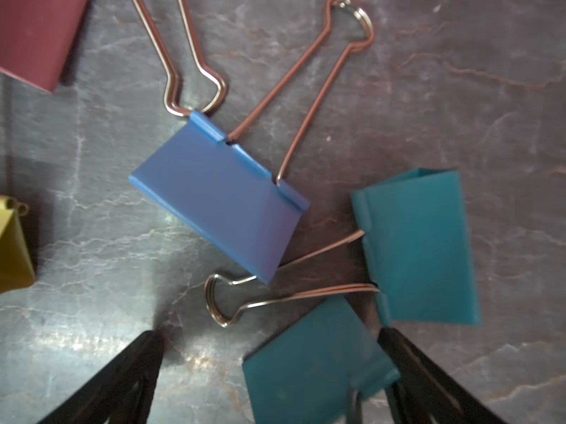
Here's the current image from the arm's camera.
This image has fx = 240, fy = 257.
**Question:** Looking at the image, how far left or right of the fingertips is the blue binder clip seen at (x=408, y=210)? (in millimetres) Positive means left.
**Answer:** -48

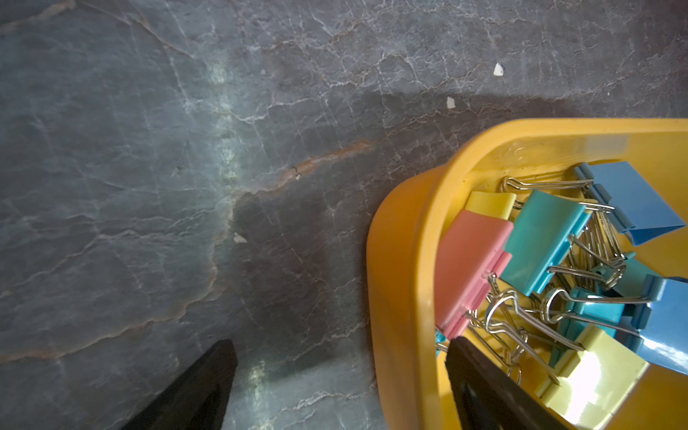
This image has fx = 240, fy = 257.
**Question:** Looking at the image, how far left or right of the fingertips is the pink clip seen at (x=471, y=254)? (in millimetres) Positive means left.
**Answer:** -64

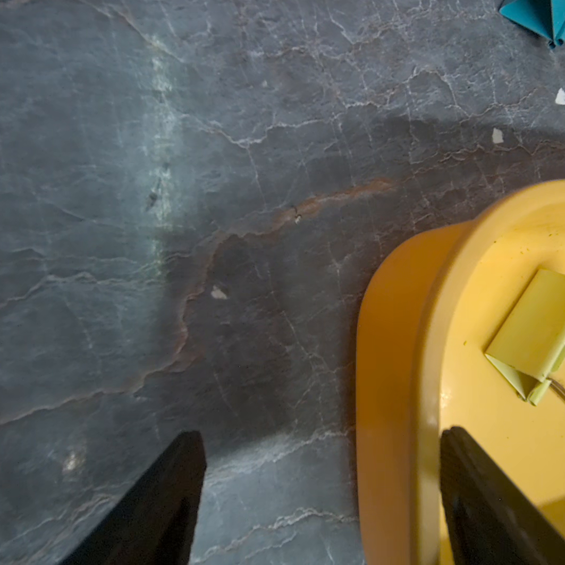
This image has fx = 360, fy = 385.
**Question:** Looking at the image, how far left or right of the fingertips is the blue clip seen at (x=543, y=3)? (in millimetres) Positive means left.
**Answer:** -108

